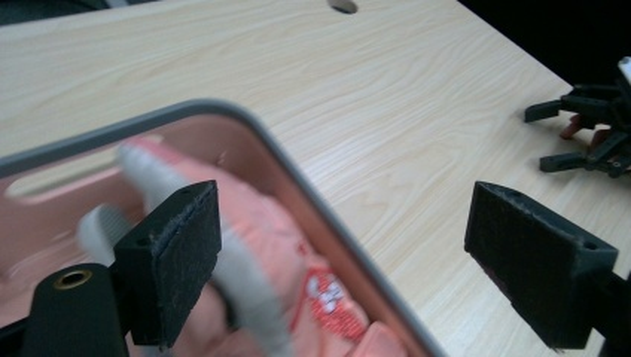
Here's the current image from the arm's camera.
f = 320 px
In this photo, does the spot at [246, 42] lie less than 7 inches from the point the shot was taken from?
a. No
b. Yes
a.
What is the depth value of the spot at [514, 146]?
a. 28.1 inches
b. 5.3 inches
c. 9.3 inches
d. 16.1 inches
d.
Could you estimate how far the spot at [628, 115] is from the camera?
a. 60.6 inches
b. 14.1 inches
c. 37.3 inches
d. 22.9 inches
b.
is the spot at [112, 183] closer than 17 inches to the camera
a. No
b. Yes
b.
